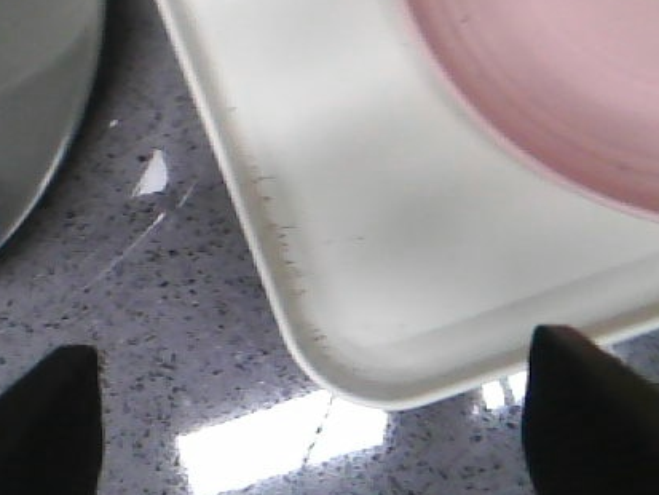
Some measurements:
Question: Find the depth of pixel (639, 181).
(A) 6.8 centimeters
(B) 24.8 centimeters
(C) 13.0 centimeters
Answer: B

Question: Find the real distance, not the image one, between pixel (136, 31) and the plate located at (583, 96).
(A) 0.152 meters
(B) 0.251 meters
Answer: A

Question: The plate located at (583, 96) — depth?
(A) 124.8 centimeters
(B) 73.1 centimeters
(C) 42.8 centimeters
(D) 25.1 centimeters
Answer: D

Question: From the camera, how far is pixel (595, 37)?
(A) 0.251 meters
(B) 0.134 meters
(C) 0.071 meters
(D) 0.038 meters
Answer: A

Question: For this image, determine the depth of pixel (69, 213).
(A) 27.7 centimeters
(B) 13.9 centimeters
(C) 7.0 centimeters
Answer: A

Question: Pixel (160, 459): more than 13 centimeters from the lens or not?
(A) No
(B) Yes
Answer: B

